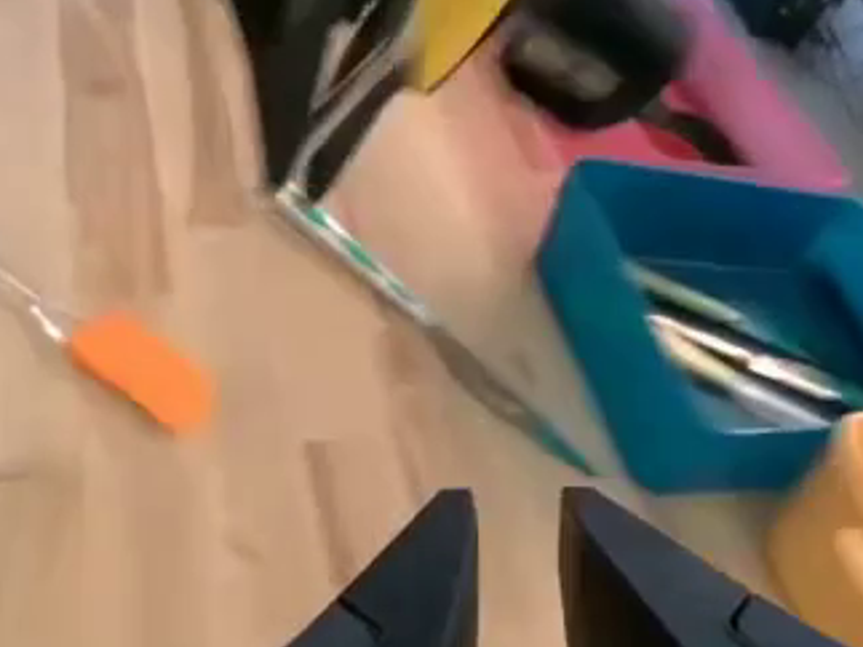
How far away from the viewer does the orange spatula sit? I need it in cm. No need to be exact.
36
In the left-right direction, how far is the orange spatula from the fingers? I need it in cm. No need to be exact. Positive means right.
-15
